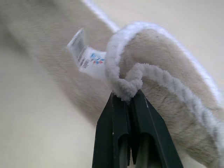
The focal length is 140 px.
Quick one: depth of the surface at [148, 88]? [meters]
It's about 0.086 meters away.
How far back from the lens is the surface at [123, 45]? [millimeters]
Roughly 81 millimeters.
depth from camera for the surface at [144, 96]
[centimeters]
The camera is 7.0 centimeters from the surface at [144, 96].
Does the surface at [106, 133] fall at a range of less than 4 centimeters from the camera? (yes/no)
no
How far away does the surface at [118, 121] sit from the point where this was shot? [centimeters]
Depth: 6.2 centimeters.
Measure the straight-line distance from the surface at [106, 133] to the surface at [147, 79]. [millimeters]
It comes to 42 millimeters.
